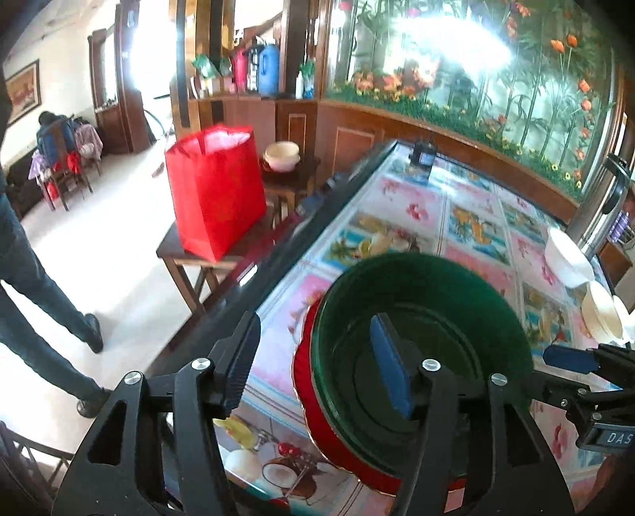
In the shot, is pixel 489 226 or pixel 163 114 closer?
pixel 489 226

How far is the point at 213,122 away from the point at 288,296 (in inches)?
78.92

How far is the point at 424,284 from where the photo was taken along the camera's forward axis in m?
0.194

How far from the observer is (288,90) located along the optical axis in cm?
120.7

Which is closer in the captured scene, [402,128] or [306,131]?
[402,128]

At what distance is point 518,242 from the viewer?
0.344 m

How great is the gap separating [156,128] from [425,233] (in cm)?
391.7

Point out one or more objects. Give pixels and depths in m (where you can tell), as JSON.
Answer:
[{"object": "white bowls", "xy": [567, 258]}, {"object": "green bowl", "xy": [456, 324], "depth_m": 0.189}]

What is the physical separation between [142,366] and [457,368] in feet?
3.598

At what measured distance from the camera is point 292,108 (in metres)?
1.195

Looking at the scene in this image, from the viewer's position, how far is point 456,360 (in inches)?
6.77

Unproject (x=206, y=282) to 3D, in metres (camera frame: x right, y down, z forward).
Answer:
(-0.482, 0.098, 1.019)

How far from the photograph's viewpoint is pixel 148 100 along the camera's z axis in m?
2.357

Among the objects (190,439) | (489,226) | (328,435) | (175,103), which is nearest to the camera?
(190,439)

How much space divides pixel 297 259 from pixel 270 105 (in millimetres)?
1257

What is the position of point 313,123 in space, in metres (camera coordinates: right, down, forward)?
(-0.008, -0.804, 1.283)

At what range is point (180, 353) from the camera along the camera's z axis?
0.179m

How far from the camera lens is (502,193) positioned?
1.594 feet
